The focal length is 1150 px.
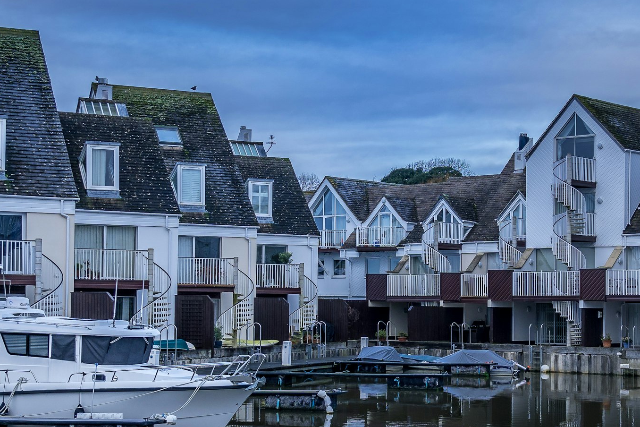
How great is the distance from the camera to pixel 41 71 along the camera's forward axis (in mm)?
41536

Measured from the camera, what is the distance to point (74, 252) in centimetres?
3936

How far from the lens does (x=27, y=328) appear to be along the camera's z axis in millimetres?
25692

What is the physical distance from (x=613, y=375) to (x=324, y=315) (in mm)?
16169

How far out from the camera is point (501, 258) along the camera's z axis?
54671 mm

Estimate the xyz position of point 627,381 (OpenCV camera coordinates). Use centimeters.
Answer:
(1159, 631, 4242)

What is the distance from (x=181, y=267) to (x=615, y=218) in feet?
64.8

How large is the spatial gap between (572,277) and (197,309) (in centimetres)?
1751

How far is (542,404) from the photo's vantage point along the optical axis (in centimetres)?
3367

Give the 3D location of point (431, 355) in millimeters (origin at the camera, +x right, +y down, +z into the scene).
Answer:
(4570, 5850, 47308)

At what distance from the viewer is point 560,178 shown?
51.4m

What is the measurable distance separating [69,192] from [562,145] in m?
24.2

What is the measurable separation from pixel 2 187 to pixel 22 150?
6.78 feet

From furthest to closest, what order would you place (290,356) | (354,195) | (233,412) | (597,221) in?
1. (354,195)
2. (597,221)
3. (290,356)
4. (233,412)

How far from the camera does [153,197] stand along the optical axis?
137 ft

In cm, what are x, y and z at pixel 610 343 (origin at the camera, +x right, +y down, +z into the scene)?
(1251, 554, 4856)

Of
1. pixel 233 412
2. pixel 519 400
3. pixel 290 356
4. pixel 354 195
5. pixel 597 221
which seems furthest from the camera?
pixel 354 195

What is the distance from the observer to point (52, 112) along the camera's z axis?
40.5 meters

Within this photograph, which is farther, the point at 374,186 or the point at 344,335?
the point at 374,186

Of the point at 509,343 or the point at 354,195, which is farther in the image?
the point at 354,195

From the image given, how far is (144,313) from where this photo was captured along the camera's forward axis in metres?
40.0

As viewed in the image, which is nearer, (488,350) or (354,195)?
(488,350)

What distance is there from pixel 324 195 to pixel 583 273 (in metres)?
21.7
